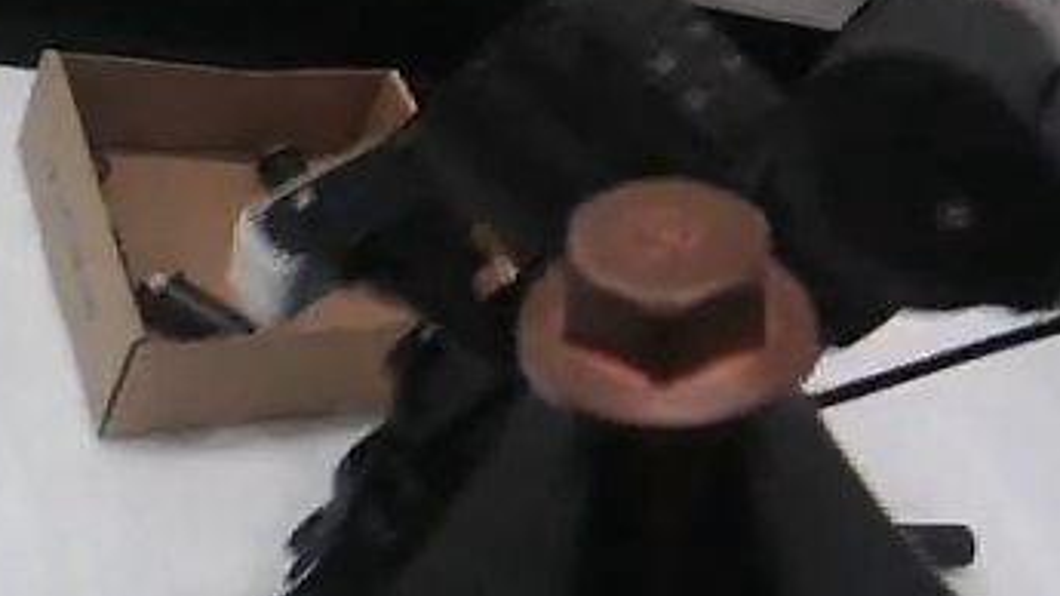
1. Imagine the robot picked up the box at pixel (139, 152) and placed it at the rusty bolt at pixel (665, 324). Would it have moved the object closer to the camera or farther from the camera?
Closer
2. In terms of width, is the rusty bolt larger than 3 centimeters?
No
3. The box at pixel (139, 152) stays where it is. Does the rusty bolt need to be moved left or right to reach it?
Left
